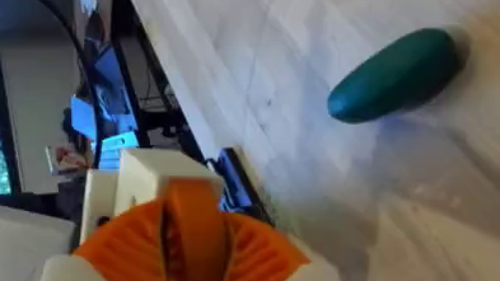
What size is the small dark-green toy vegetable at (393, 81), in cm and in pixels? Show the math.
Real span ~ 7.7 cm
Opposite edges: (335, 118), (457, 42)
Span in the image = sqrt((457 - 335)**2 + (118 - 42)**2) = 144 px
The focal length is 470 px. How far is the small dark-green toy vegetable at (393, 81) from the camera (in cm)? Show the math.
Depth = focal length * real span / span in the image = 470 * 7.7 / 144 = 25.1 cm
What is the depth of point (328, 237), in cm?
36.1
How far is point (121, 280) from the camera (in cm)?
12.8
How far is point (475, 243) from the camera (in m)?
0.24
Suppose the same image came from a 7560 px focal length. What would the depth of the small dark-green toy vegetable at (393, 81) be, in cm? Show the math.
Depth = focal length * real span / span in the image = 7560 * 7.7 / 144 = 404.2 cm
